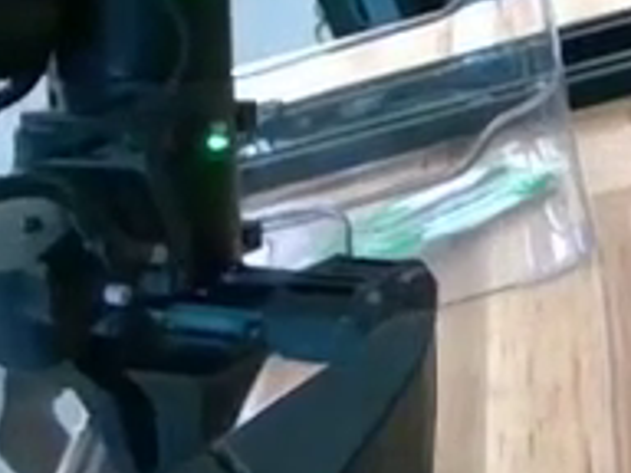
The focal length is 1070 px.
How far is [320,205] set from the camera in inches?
26.24

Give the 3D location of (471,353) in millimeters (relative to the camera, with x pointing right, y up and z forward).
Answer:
(77, -57, 515)

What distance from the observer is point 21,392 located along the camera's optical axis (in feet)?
1.919

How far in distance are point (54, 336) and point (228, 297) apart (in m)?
0.056

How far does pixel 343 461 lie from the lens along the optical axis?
76 millimetres

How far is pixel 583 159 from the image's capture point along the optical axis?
1.969ft

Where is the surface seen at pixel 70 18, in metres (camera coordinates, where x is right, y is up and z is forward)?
(-0.068, 0.062, 0.320)

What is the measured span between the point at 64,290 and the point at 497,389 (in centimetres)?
25.2

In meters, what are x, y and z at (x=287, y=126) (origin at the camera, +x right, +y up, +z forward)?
(-0.015, 0.074, 0.733)

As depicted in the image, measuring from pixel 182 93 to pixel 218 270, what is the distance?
2.17 inches

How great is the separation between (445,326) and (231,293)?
22.3cm

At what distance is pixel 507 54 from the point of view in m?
0.688

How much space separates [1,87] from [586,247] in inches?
12.71

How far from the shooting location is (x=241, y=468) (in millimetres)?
77

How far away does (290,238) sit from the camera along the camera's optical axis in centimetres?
54.1

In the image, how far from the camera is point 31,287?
0.291m

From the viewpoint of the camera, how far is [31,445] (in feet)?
1.909
